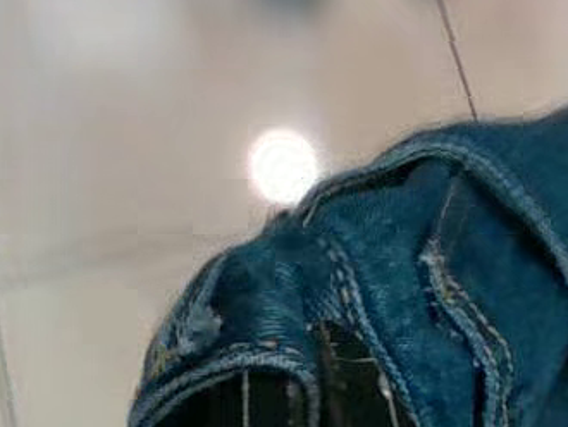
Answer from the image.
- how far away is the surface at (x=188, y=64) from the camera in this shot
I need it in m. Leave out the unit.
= 0.81
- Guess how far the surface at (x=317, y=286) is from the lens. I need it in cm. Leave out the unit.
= 12
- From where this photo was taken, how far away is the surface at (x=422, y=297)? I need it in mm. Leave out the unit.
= 128
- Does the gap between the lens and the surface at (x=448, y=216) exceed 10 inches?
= No.
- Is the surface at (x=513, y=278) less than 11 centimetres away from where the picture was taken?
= No.
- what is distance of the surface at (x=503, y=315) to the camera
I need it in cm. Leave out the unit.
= 13
